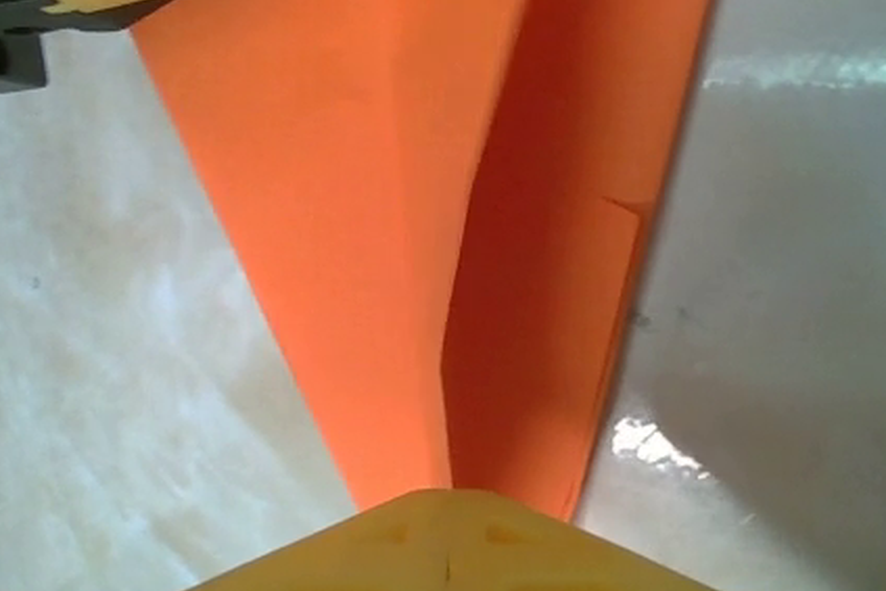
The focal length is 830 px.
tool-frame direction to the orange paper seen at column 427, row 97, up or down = up
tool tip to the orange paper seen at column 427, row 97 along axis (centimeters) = 4.4
